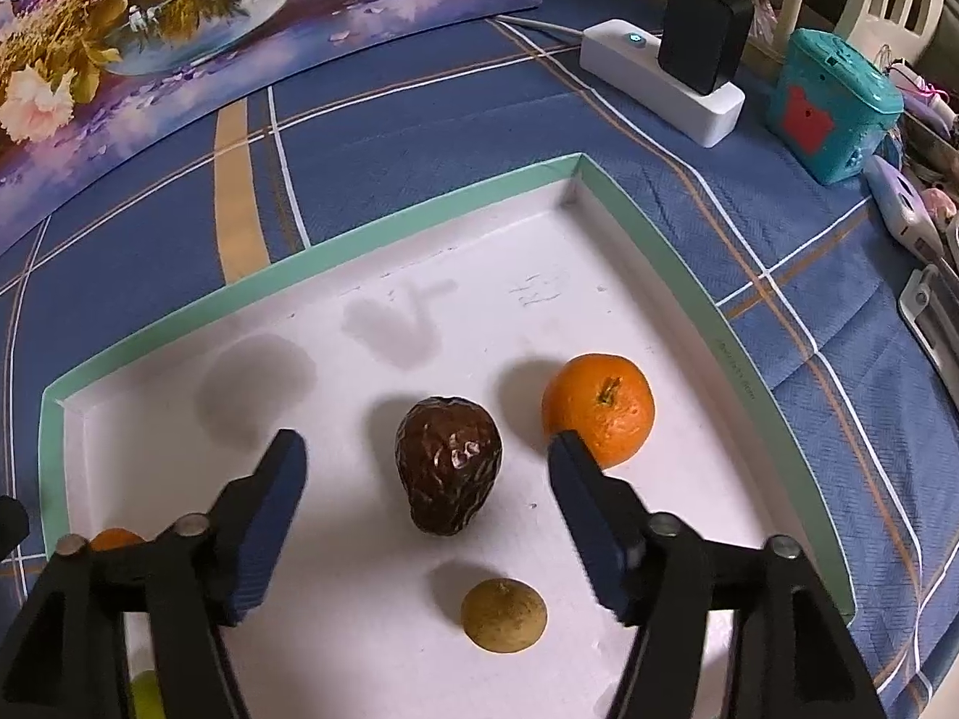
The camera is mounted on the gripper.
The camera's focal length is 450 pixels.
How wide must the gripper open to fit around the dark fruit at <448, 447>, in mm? 33 millimeters
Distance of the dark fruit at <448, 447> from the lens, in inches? 5.2 inches
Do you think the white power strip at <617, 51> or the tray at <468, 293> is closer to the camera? the tray
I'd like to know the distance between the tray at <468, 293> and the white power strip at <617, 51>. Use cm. 20.3 centimeters
